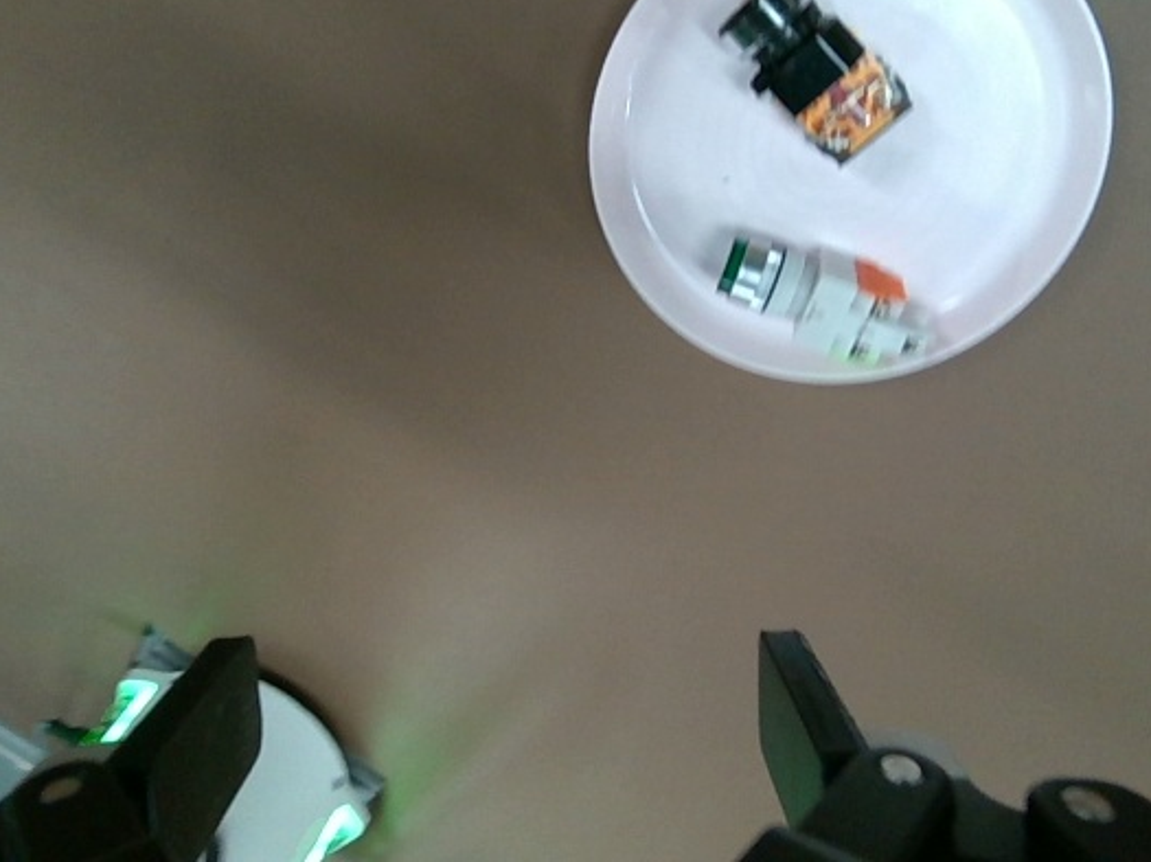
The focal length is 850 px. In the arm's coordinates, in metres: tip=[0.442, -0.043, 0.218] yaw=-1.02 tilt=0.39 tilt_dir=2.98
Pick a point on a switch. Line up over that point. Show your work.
Switch: pixel (816, 69)
Spot straight below the gripper: (666, 282)
Offset right in the image ≈ 0.051 m
Offset up in the image ≈ 0.089 m
Image right, in the arm's axes = (cos(yaw), sin(yaw)) = (cos(-1.02), sin(-1.02)) = (0.523, -0.852)
Image up, in the arm's axes = (-sin(yaw), cos(yaw)) = (0.852, 0.523)
Move = offset right × image right + offset up × image up = 0.051 × (0.523, -0.852) + 0.089 × (0.852, 0.523) = (0.103, 0.003) m
Goal = tip + move = (0.442, -0.043) + (0.103, 0.003) = (0.545, -0.040) m
Length of the move = √(0.103² + 0.003²) = 0.103 m
Already lined up (within 0.02 m)? 0.103 ≥ 0.02, so no
